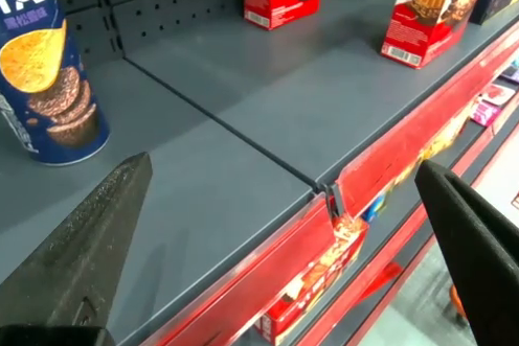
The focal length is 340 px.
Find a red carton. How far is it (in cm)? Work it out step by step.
Location: (262, 15)
Opposite edges: (245, 12), (315, 12)
Span in pixels = 315 − 245 = 70 px
Actual span ≈ 9.9 cm
Distance = focal length × actual span / span in pixels = 340 × 9.9 / 70 = 48.1 cm
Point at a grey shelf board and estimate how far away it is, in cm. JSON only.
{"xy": [225, 197], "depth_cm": 25.6}
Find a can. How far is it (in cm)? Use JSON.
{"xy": [8, 27], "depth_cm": 20.3}
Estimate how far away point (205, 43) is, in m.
0.412
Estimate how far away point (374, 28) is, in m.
0.438
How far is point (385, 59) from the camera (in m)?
0.393
